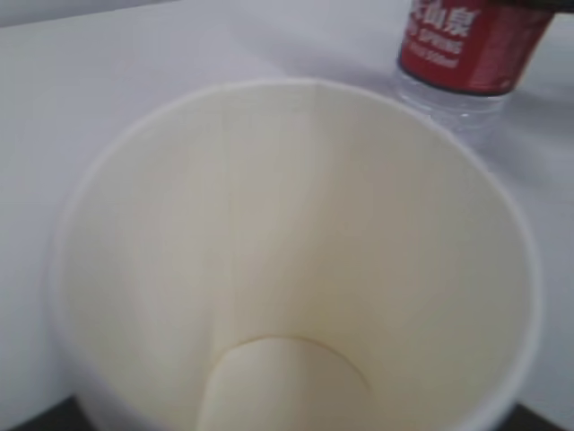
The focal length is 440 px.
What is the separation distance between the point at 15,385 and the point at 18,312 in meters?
0.025

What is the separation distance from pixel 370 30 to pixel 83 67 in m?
0.232

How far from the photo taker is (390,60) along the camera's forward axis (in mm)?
332

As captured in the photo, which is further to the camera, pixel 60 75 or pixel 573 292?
pixel 60 75

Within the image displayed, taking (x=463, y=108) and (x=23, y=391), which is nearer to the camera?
(x=23, y=391)

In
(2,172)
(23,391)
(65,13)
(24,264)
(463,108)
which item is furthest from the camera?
(65,13)

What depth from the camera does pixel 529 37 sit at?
0.220 meters

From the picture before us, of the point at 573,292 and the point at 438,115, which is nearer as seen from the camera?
the point at 573,292

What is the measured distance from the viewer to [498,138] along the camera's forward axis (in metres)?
0.254

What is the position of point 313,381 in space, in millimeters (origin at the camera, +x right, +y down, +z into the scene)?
(8, 55, 136)

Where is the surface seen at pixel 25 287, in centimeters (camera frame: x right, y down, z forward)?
(-8.6, 2.9, 14.6)

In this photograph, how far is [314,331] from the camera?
0.145m

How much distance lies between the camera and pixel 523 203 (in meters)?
0.209

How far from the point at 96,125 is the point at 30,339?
0.407 ft

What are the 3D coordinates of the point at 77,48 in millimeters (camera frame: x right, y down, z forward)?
(-139, -100, 294)

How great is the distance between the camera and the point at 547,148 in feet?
0.823

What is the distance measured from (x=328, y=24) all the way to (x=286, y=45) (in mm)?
67

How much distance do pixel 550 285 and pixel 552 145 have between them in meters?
0.118

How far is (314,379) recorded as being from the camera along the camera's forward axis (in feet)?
0.445

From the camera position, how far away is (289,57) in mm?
320

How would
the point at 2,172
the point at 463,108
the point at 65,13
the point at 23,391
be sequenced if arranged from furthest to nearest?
the point at 65,13
the point at 463,108
the point at 2,172
the point at 23,391

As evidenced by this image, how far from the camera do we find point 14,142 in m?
0.208

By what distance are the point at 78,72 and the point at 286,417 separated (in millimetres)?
236
